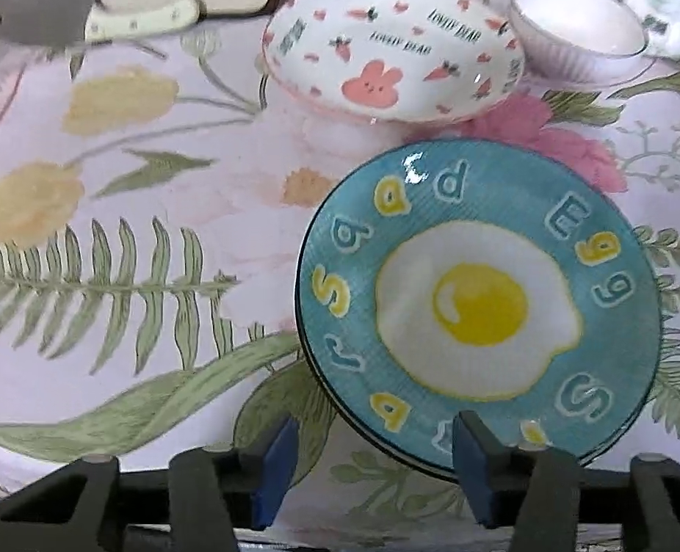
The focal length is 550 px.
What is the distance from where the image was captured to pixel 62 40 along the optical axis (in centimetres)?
44.2

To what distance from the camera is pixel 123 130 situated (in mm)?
386

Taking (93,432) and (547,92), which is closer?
(93,432)

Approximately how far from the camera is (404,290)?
0.30m

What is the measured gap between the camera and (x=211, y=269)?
0.33m

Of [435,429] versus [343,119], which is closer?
[435,429]

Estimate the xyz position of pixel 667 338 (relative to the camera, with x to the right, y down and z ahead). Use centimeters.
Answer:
(20.7, 3.8, 30.1)

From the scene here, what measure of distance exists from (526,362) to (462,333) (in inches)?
1.50

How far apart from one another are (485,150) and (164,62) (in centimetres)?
27.7

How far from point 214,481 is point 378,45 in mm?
407

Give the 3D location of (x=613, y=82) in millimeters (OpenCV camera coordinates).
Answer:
(242, -176, 426)

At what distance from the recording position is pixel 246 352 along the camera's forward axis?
11.76 inches

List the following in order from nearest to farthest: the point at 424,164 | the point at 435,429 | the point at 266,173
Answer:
the point at 435,429, the point at 424,164, the point at 266,173

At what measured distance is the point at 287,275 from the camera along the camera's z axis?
1.059 ft

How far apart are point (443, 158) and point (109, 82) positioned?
0.939 feet

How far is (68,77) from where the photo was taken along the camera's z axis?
41.7cm

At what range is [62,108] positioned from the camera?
39.9 centimetres

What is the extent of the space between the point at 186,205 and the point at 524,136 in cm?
24.7

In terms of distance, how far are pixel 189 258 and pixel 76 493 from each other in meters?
0.25

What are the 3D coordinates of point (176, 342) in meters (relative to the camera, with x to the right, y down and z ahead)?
(-0.093, 0.037, 0.302)

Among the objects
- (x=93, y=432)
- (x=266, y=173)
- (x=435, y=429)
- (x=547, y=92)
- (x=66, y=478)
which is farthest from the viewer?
(x=547, y=92)

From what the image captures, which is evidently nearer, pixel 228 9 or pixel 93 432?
pixel 93 432

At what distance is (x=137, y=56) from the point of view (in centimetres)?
42.7
